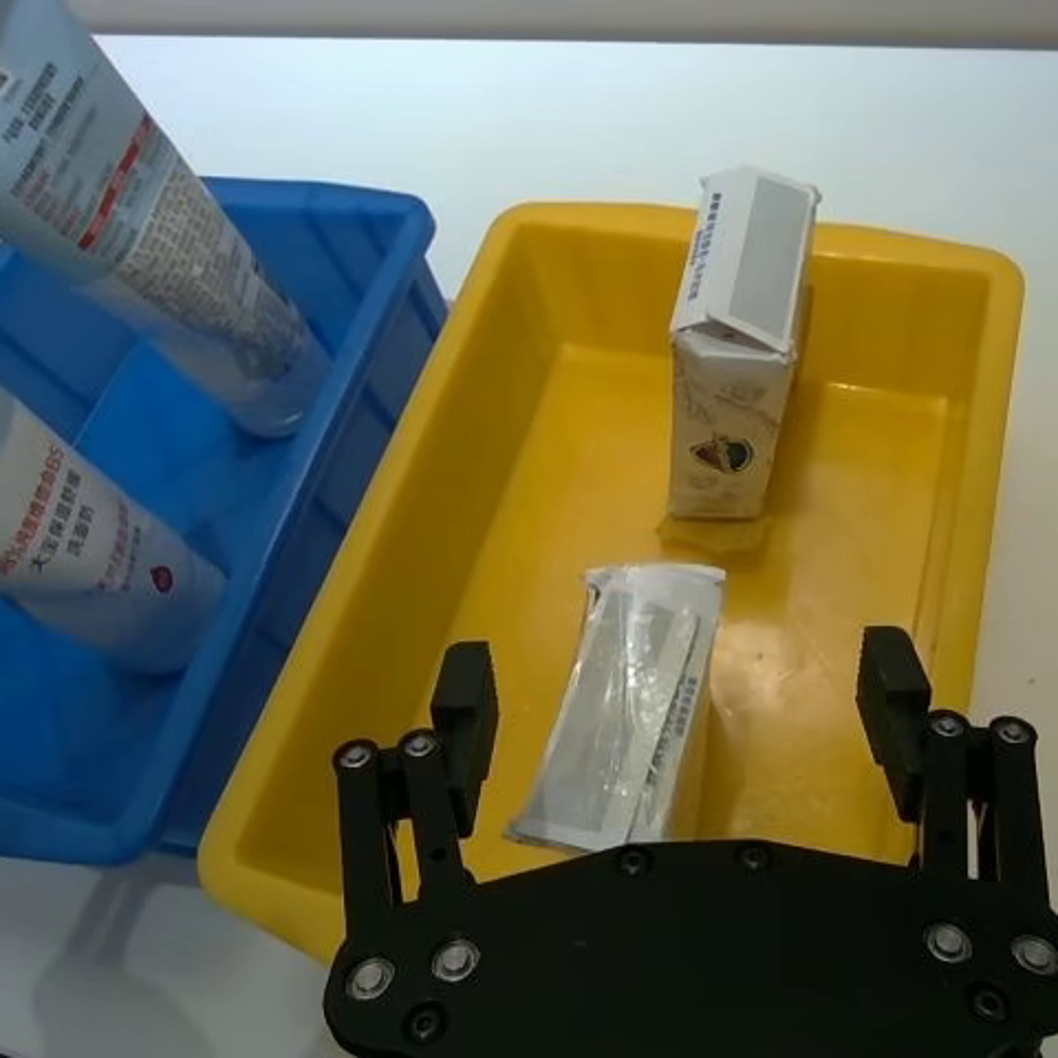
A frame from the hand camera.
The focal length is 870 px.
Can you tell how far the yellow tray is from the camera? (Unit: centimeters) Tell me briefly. That's 24cm.
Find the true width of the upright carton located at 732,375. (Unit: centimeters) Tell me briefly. Somewhere near 3cm.
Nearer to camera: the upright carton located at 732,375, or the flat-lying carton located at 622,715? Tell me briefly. That's the flat-lying carton.
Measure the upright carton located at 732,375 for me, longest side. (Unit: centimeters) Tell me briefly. Probably 12cm.
